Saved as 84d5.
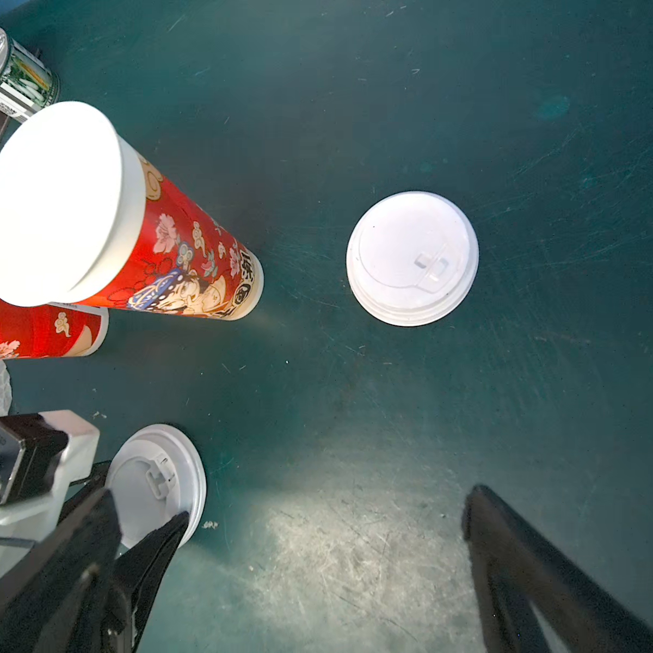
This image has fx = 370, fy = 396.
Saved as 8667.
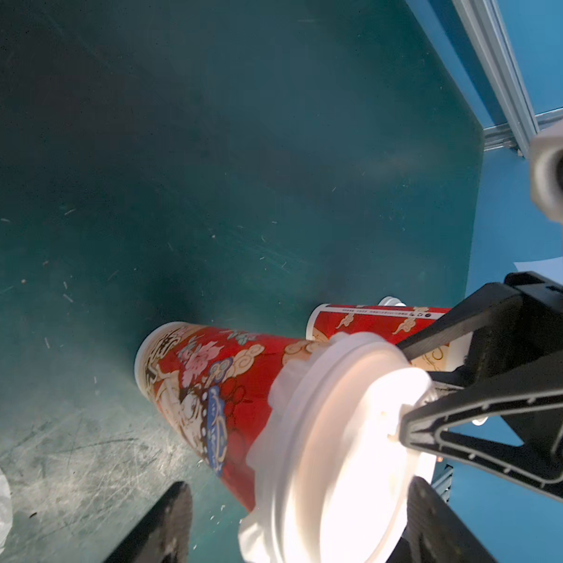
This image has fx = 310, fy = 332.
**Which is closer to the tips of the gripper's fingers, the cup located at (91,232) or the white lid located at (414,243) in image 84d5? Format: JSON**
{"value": "cup"}

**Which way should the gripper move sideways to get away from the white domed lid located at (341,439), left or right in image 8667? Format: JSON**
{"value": "left"}

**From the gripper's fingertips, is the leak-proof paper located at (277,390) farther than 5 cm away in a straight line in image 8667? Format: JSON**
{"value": false}

